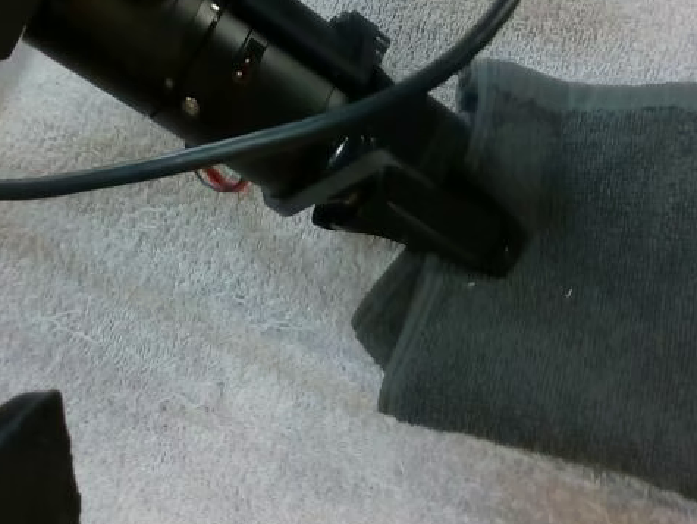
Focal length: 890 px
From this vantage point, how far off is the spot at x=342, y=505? About 0.360 meters
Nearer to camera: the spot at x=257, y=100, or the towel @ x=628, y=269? The spot at x=257, y=100
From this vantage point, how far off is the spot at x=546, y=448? About 0.332 meters
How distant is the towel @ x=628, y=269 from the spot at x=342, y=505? About 0.145 meters
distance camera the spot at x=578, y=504 About 0.331 meters
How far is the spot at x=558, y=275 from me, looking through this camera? About 0.336 meters
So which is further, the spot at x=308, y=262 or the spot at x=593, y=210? The spot at x=308, y=262
